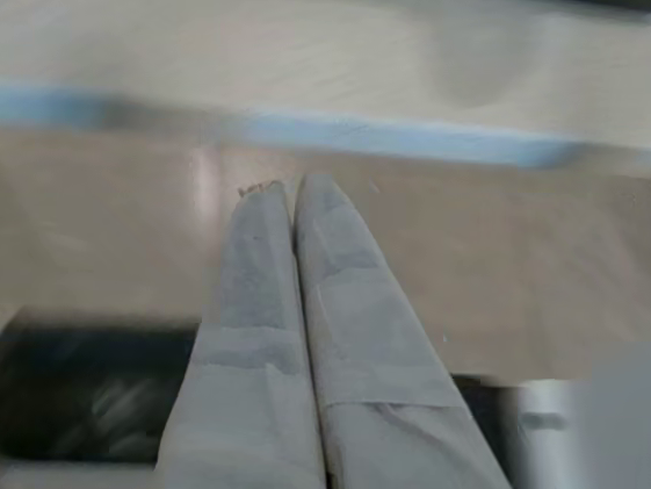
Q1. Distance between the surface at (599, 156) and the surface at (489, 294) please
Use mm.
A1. approximately 972 mm

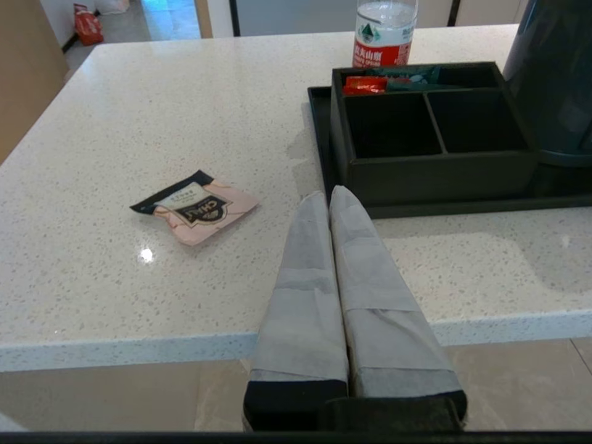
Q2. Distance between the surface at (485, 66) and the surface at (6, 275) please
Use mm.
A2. approximately 472 mm

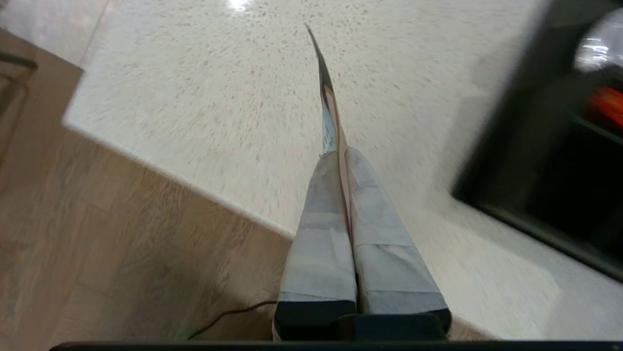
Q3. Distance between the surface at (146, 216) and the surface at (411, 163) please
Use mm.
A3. approximately 1120 mm

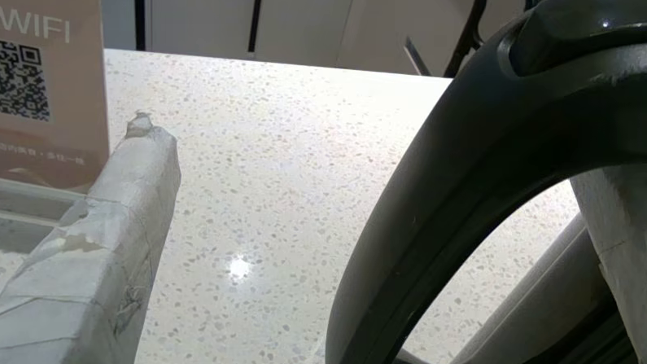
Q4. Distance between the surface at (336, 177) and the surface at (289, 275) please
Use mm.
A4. approximately 93 mm

